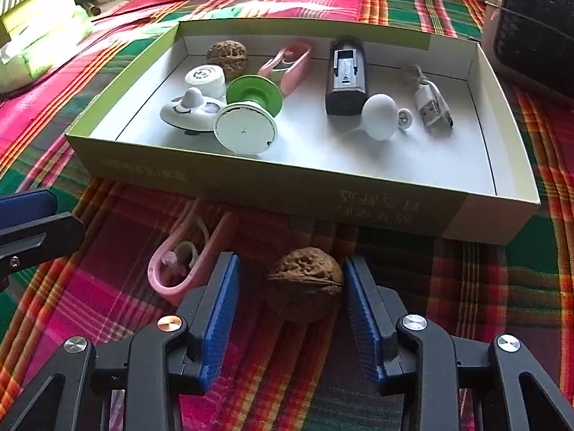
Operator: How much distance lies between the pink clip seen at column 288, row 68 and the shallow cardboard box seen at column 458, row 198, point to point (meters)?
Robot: 0.148 m
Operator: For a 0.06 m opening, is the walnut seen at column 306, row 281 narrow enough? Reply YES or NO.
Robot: YES
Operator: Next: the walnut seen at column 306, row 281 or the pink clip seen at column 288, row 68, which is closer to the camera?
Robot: The walnut
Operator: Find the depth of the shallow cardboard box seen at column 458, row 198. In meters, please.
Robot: 0.115 m
